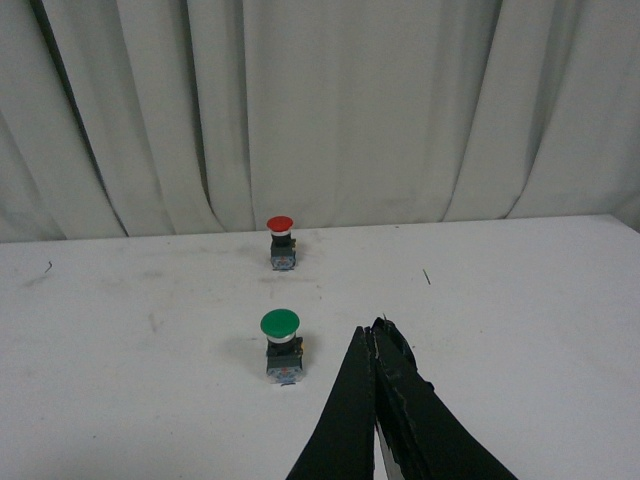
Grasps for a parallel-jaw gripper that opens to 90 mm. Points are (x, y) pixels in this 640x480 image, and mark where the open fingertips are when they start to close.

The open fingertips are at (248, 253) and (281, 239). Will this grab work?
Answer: No

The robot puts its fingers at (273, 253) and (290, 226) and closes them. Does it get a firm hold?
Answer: Yes

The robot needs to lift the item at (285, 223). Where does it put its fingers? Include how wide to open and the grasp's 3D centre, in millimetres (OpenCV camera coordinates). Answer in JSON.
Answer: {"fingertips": [[261, 240], [299, 239]], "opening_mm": 59, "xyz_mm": [-62, -8, 618]}

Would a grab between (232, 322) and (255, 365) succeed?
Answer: No

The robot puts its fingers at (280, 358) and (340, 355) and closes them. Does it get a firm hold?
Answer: No

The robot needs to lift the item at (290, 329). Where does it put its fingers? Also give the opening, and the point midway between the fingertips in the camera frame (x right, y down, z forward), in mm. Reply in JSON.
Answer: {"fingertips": [[253, 343], [311, 341]], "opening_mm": 61, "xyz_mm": [-41, 103, 422]}

